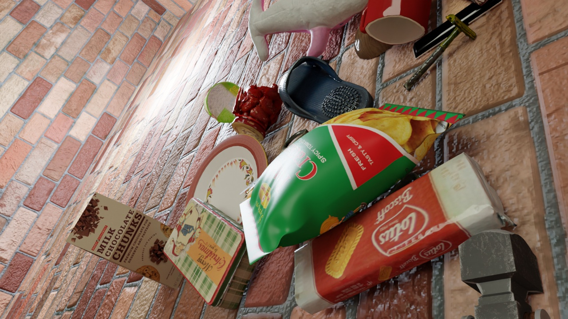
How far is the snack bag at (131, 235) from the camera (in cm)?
74.6
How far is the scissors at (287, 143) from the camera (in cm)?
66.9
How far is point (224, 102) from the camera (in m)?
0.963
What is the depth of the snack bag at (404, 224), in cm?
41.1
